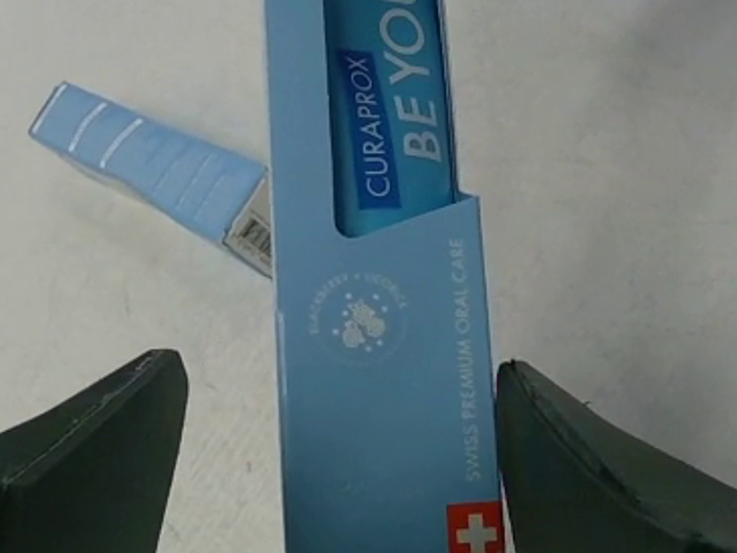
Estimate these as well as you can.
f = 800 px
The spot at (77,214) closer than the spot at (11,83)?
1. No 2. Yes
2.

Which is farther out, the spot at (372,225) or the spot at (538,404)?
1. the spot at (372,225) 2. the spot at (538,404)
1.

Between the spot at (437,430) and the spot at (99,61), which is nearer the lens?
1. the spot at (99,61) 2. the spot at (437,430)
2.

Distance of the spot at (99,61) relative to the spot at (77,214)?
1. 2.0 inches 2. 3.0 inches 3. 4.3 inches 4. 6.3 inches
3.

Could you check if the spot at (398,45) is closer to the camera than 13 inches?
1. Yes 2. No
1.

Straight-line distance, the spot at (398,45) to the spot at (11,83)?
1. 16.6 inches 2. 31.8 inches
1.

